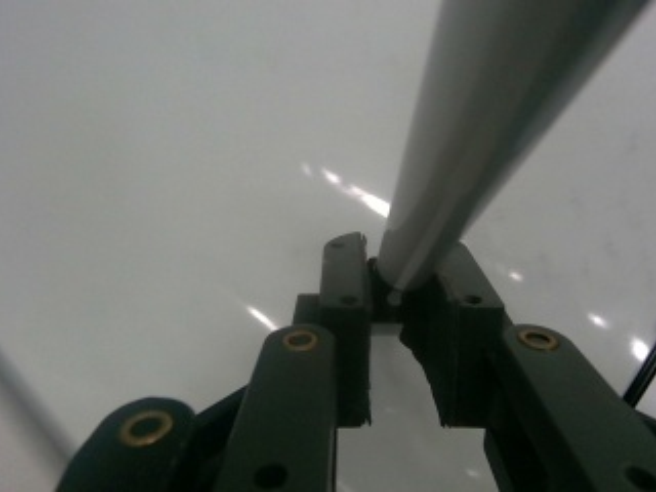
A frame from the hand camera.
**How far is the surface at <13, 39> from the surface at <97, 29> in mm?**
Around 55 mm.

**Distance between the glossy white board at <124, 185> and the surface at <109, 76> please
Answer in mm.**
Close to 50 mm.

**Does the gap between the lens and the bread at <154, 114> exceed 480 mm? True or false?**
No bread in view, so I can't say.

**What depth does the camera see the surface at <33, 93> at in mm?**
I'd estimate 220 mm.

